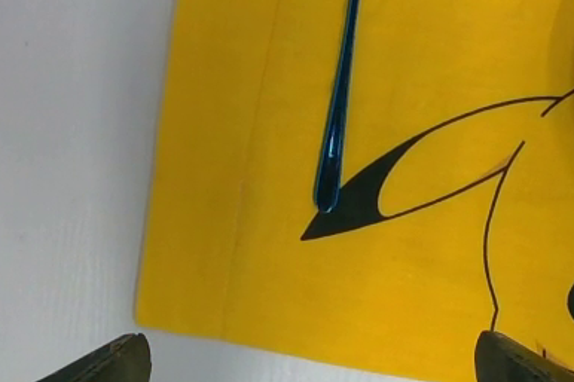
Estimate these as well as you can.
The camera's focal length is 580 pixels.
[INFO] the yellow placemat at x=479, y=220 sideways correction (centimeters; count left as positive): -8
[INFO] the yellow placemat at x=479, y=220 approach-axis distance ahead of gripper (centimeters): 12
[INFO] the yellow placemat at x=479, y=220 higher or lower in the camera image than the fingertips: higher
